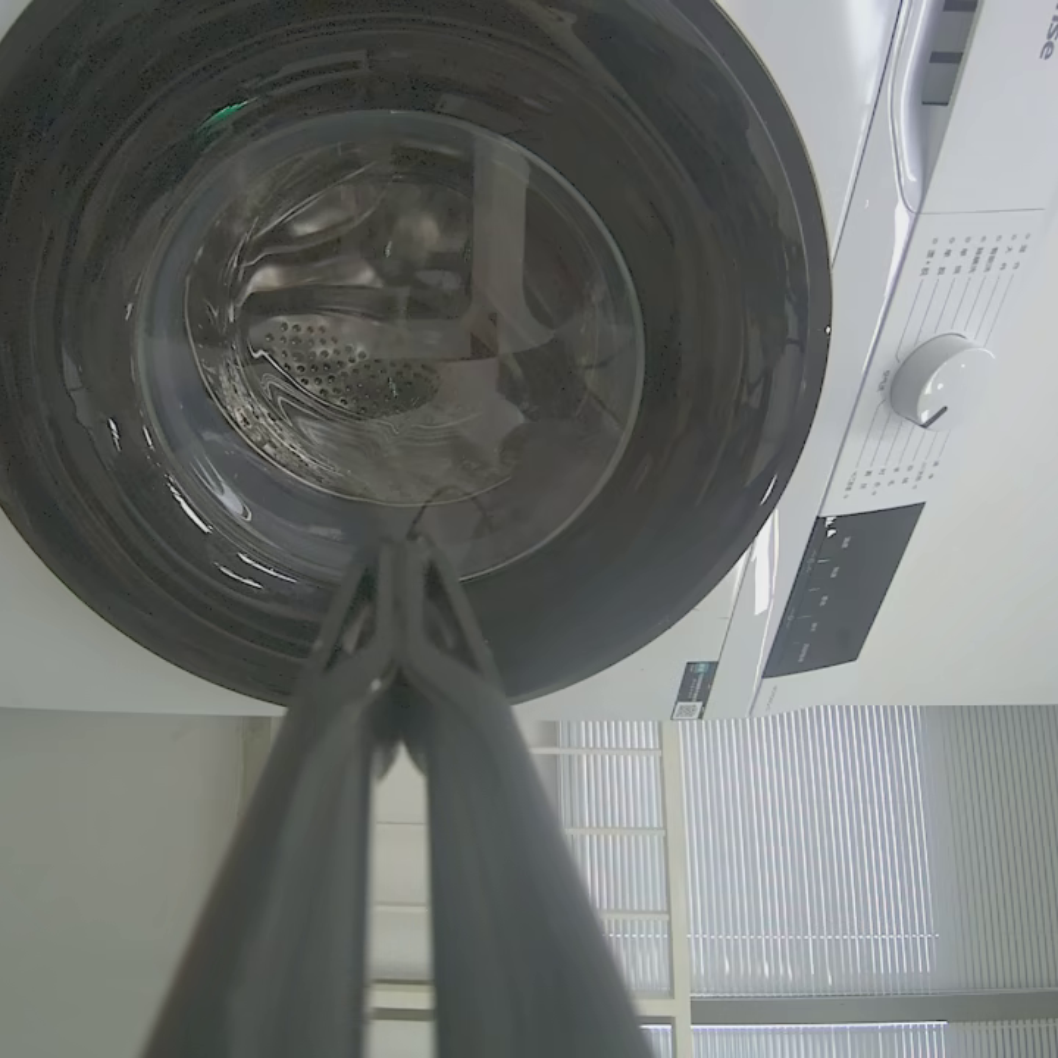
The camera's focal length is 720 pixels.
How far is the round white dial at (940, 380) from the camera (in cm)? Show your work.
Real size ≈ 5.7 cm
Edges: (918, 425), (963, 336)
Size in pixels = √((963 - 918)² + (425 - 336)²) = 100 px
Distance = focal length · real size / size in pixels = 720 · 5.7 / 100 = 41.0 cm
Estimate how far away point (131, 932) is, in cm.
113.5
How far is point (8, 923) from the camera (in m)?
0.83
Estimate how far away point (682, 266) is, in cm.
37.7
